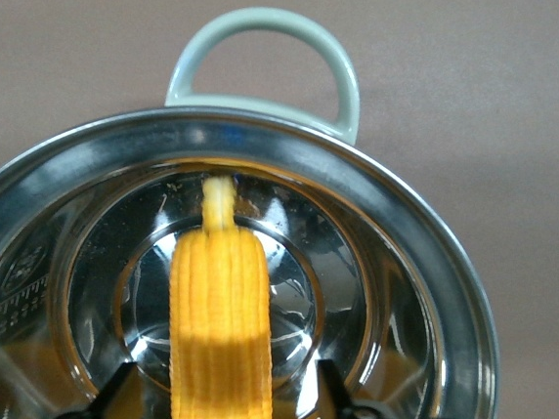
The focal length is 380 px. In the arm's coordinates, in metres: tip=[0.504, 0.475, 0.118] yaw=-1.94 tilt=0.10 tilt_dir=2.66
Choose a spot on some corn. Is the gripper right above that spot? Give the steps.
Corn: at (220, 364)
Where the gripper would land: (229, 371)
Gap right in the image ≈ -0.003 m
Gap up in the image ≈ 0.004 m
Image right, in the arm's axes = (cos(yaw), sin(yaw)) = (cos(-1.94), sin(-1.94)) = (-0.361, -0.933)
Image up, in the arm's axes = (-sin(yaw), cos(yaw)) = (0.933, -0.361)
Move = gap right × image right + gap up × image up = -0.003 × (-0.361, -0.933) + 0.004 × (0.933, -0.361) = (0.005, 0.001) m
Goal = tip + move = (0.504, 0.475) + (0.005, 0.001) = (0.509, 0.476) m
Distance to move = √(0.005² + 0.001²) = 0.005 m
Lined up (within 0.02 m)? 0.005 < 0.02, so yes
